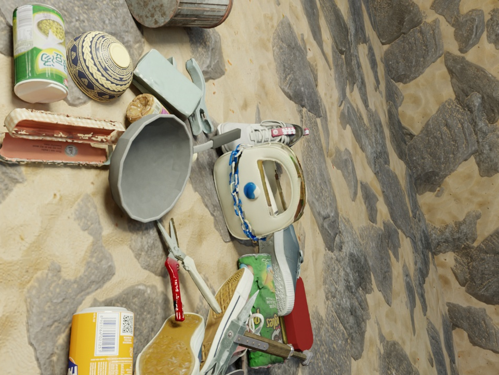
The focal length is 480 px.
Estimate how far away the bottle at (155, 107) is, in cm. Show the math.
Edges: (126, 109), (197, 154)
Physical size across the view ≈ 15.2 cm
Size in pixels = sqrt((197 - 126)^2 + (154 - 109)^2) = 84 px
Distance = focal length * physical size / size in pixels = 480 * 15.2 / 84 = 86.9 cm
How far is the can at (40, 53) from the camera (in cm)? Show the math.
Edges: (39, 3), (41, 103)
Physical size across the view ≈ 13.7 cm
Size in pixels = sqrt((41 - 39)^2 + (103 - 3)^2) = 100 px
Distance = focal length * physical size / size in pixels = 480 * 13.7 / 100 = 65.8 cm
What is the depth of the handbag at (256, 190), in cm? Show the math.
Edges: (259, 144), (259, 238)
Physical size across the view ≈ 18.9 cm
Size in pixels = 238 - 144 = 94 px
Distance = focal length * physical size / size in pixels = 480 * 18.9 / 94 = 96.5 cm
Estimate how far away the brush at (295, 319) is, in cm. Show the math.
Edges: (297, 278), (310, 348)
Physical size across the view ≈ 16.4 cm
Size in pixels = sqrt((310 - 297)^2 + (348 - 278)^2) = 71 px
Distance = focal length * physical size / size in pixels = 480 * 16.4 / 71 = 110.9 cm
